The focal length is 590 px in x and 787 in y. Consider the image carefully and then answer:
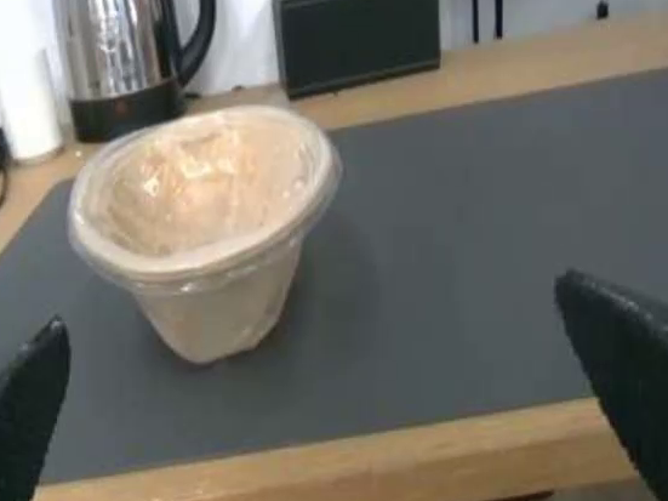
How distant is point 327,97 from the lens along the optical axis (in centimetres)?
79.4

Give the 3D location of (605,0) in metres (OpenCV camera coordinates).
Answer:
(1.249, -0.868, 2.902)

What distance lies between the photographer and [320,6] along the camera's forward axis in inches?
29.92

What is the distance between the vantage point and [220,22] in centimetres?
86.7

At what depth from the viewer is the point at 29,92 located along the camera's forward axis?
0.770m

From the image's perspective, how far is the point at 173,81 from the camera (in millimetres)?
790

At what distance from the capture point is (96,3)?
2.411 feet

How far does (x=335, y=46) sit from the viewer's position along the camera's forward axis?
2.590ft

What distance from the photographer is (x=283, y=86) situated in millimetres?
848

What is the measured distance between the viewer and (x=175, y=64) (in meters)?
0.792
